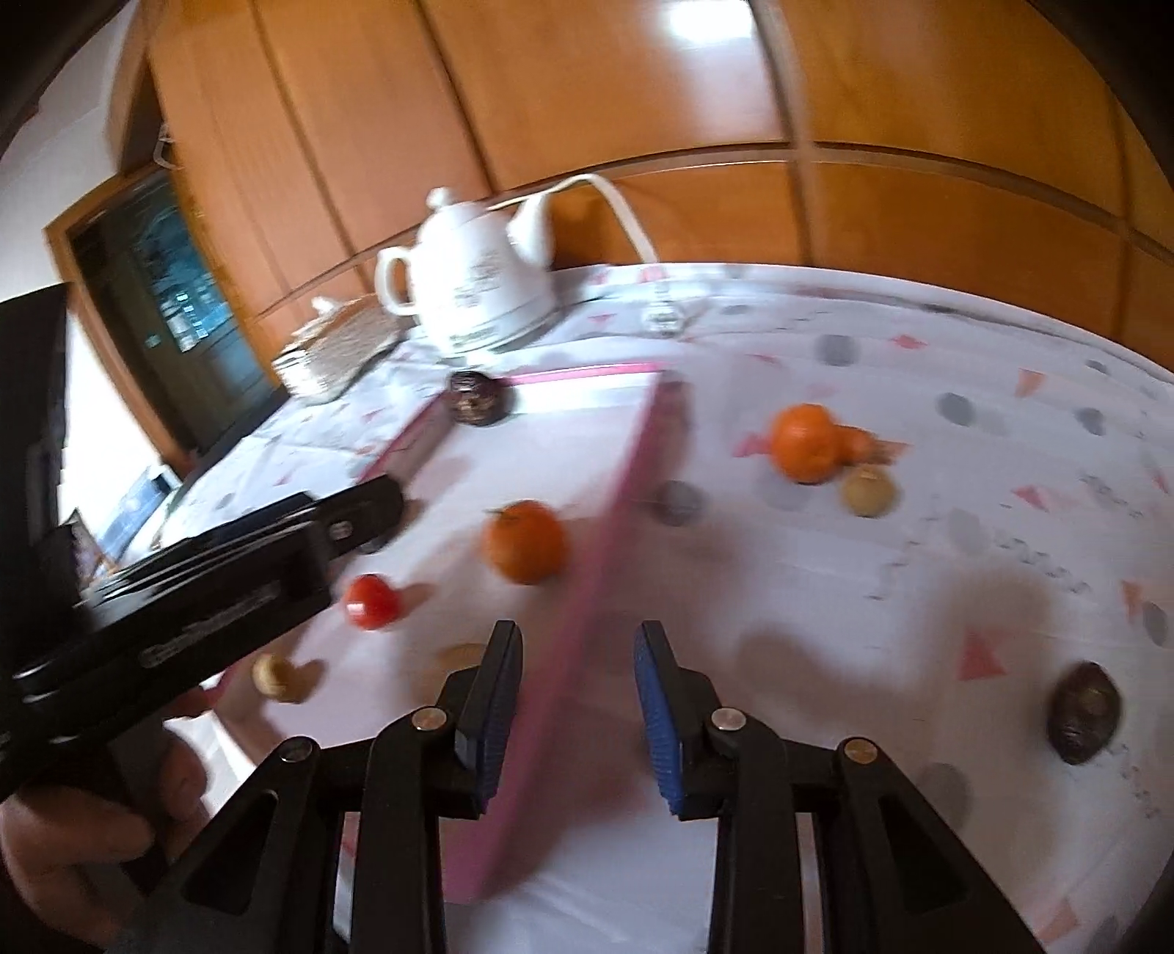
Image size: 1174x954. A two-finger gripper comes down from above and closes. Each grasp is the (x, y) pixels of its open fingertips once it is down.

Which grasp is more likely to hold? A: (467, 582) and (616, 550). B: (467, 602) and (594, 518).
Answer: B

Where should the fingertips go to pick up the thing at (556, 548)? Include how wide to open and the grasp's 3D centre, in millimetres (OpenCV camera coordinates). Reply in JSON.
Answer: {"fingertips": [[470, 608], [599, 522]], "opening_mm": 74, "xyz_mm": [-19, 24, 210]}

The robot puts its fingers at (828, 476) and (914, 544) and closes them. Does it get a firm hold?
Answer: No

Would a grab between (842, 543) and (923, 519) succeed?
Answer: No

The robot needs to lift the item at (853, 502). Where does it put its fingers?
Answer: [[829, 508], [898, 492]]

